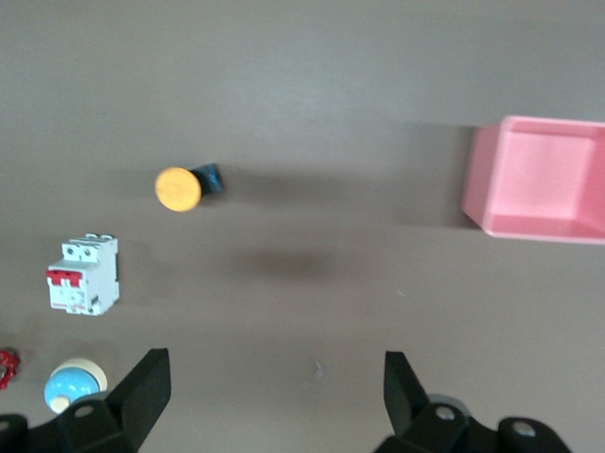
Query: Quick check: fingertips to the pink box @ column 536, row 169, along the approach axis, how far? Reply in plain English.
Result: Depth-wise, along the approach, the pink box @ column 536, row 169 lies in front of the fingers by 243 mm.
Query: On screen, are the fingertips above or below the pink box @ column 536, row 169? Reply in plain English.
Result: The fingertips appear below the pink box @ column 536, row 169 in the photo.
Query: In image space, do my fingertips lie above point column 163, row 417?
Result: Yes.
